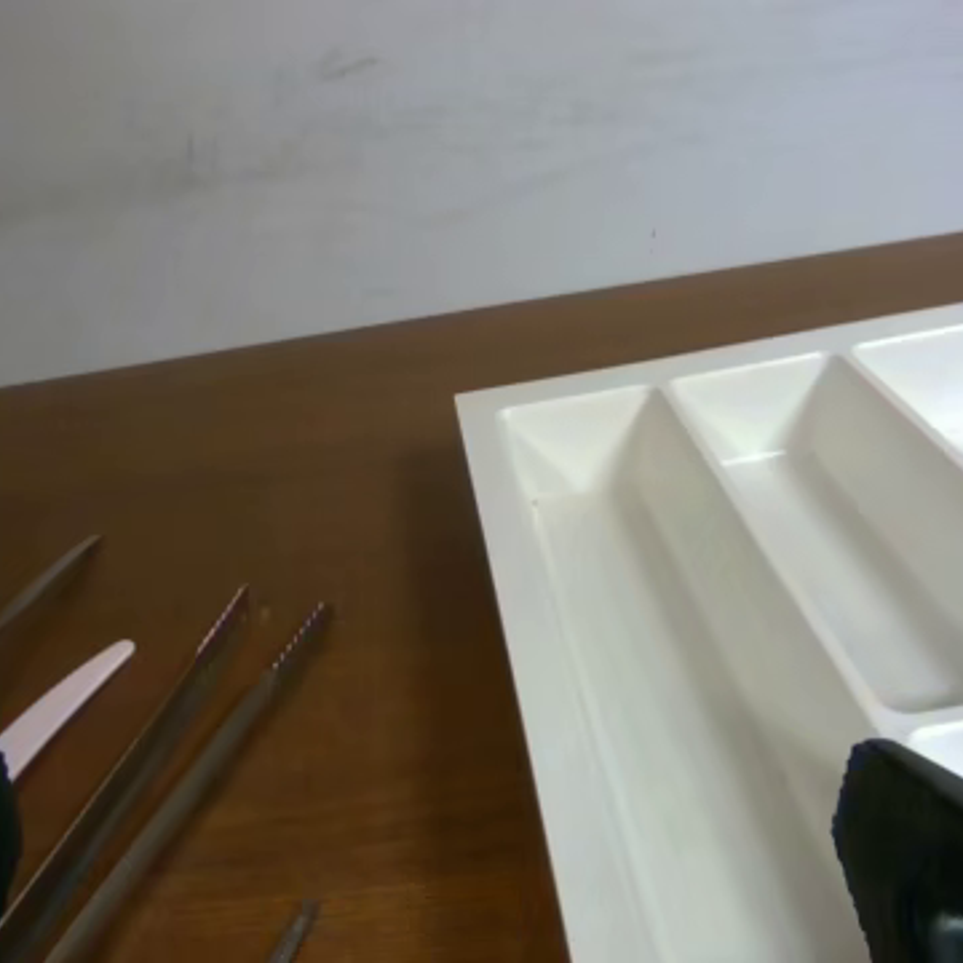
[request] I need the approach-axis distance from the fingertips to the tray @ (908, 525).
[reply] Roughly 236 millimetres
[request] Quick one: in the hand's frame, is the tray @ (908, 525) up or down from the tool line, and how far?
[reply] Down 97 millimetres
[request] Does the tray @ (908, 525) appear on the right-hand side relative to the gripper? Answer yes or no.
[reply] Yes
